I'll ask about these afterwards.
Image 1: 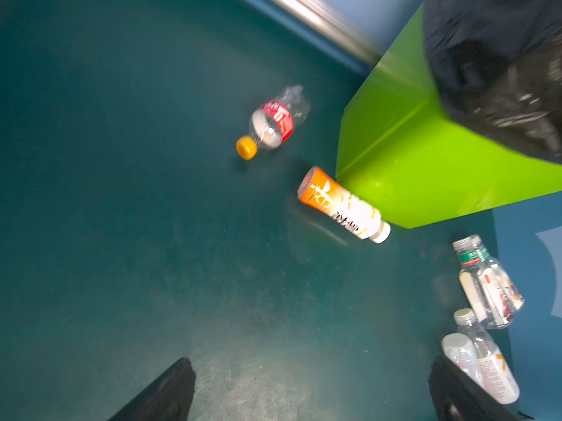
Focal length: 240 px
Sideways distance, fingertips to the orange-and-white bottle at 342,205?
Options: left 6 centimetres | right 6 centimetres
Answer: right 6 centimetres
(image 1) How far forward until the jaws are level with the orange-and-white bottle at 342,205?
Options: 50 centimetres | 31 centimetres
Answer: 31 centimetres
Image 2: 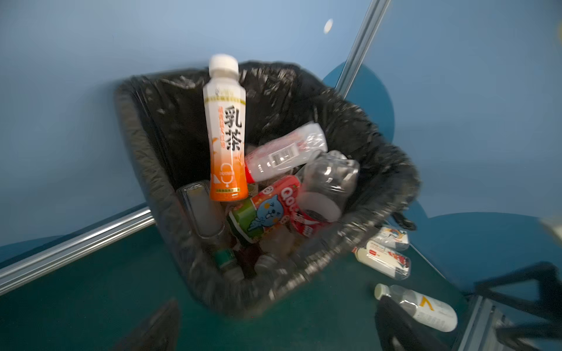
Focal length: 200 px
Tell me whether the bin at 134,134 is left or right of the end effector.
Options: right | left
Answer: left
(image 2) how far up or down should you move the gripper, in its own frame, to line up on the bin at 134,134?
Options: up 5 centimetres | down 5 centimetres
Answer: up 5 centimetres
